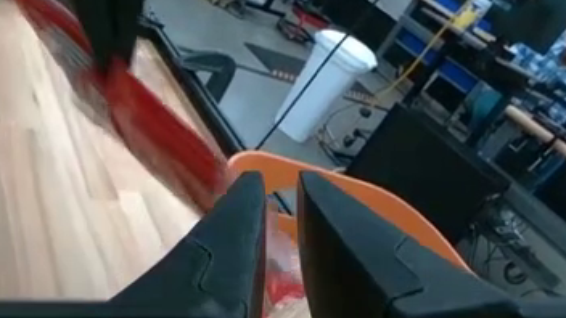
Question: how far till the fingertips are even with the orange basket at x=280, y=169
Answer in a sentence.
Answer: Only counting the approach direction, the orange basket at x=280, y=169 is forward of the fingertip plane by 21.6 centimeters.

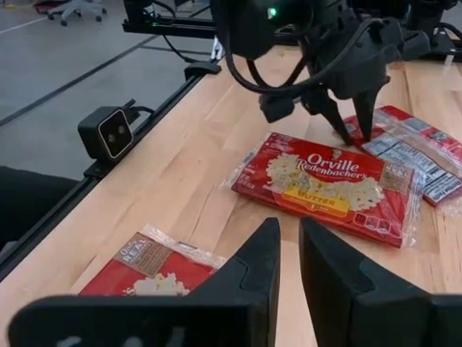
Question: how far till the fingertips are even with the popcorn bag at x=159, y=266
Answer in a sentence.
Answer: Only counting the approach direction, the popcorn bag at x=159, y=266 is forward of the fingertip plane by 10.9 centimeters.

